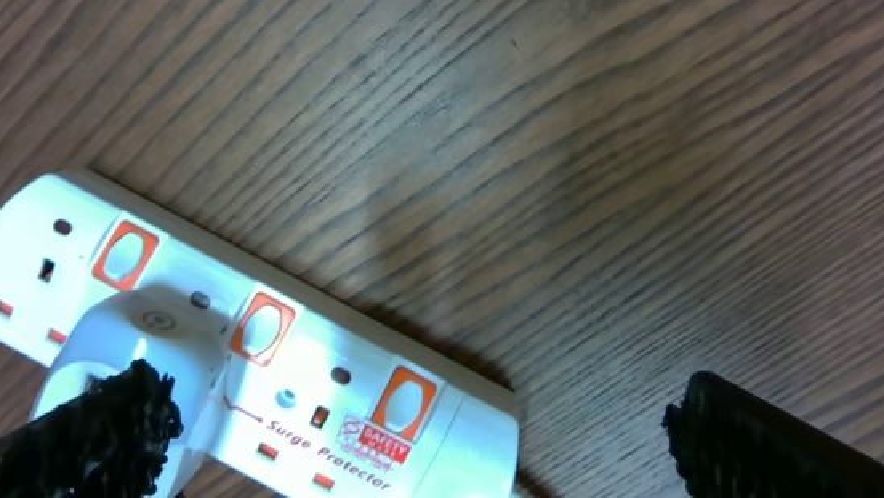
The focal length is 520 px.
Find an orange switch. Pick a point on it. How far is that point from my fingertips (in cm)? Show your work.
Where the fingertips would meet: pixel (431, 397), depth ≈ 9.5 cm
Orange switch: pixel (410, 391), depth ≈ 17.4 cm
Ahead = object depth - fingertip depth = 17.4 - 9.5 = 7.9 cm
Right of the fingertips ≈ -0.7 cm
Down from the fingertips ≈ 2.7 cm
Distance = √(ahead² + right² + down²) = √(7.9² + (-0.7)² + 2.7²) = 8.4 cm
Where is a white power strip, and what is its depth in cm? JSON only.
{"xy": [346, 415], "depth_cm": 17.3}
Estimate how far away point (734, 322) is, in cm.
18.0
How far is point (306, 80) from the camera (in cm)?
18.4
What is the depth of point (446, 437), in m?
0.172
